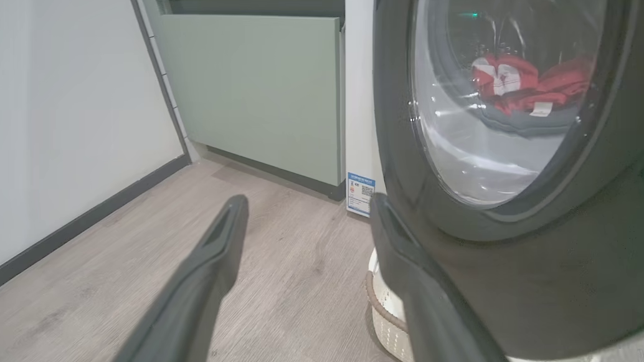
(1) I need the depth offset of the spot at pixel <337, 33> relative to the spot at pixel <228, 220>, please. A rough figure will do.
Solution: It's 49 centimeters deeper.
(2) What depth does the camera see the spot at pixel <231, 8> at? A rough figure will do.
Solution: Depth: 70 centimeters.
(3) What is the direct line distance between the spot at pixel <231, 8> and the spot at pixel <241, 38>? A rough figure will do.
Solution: About 7 centimeters apart.
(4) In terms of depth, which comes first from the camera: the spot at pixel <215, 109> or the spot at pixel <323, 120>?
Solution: Closer: the spot at pixel <323, 120>
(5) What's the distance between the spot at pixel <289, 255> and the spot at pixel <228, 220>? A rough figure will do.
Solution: About 68 centimeters, straight-line.
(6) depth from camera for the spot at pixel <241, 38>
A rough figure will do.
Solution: It's about 71 centimeters away.
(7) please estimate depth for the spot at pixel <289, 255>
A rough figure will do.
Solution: Somewhere near 75 centimeters.
